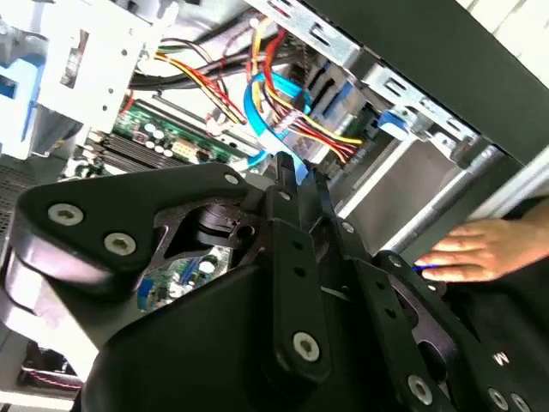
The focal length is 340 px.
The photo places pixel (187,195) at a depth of 95 mm.
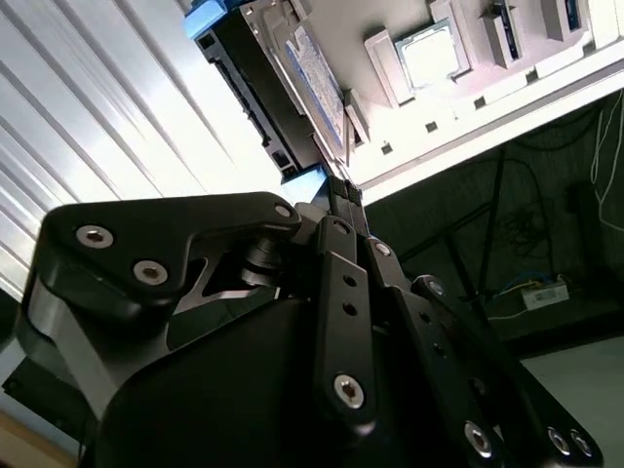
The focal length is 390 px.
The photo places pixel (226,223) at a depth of 97 mm.
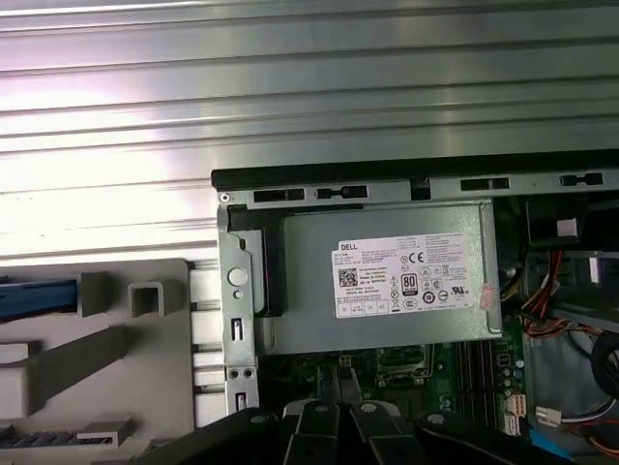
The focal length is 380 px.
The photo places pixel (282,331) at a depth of 211 mm.
